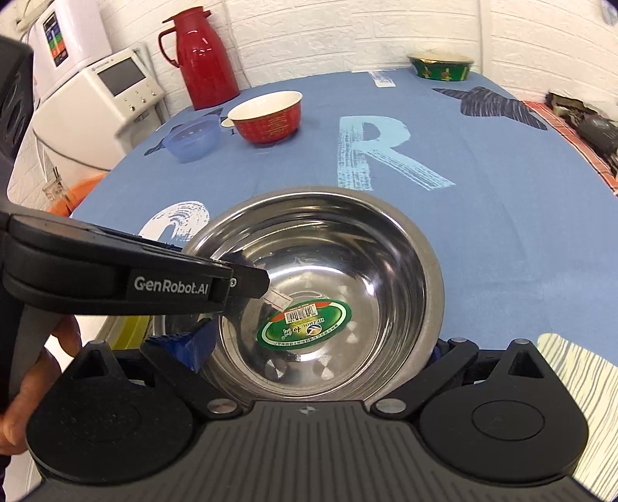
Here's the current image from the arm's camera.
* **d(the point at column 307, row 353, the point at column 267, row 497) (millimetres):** 112
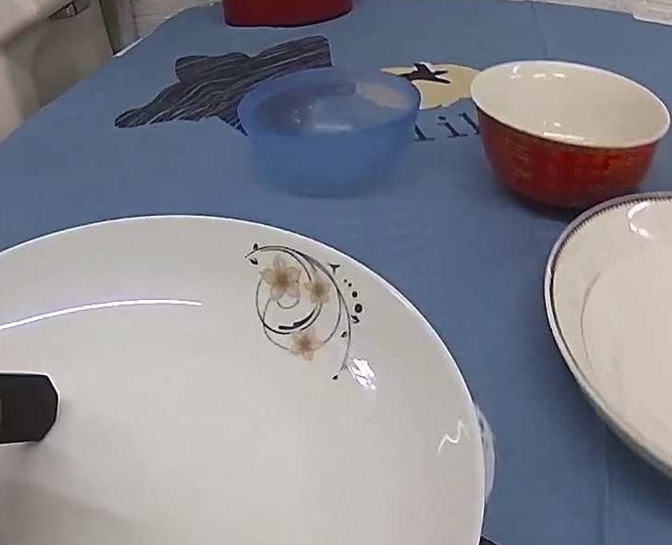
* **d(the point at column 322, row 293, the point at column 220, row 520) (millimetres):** 61
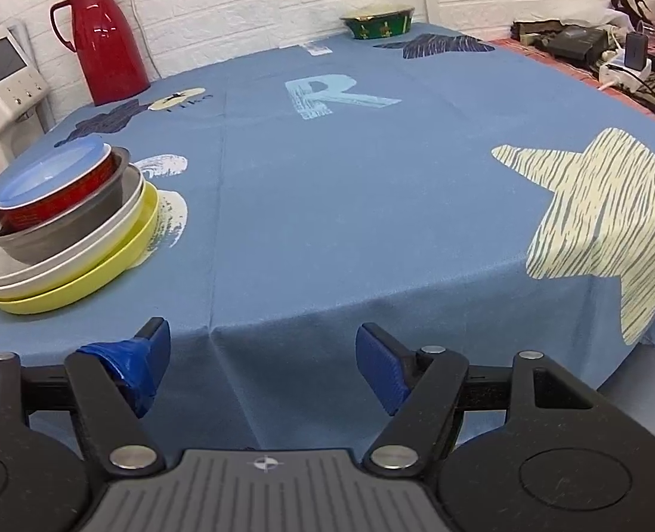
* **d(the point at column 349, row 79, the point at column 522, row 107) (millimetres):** 264
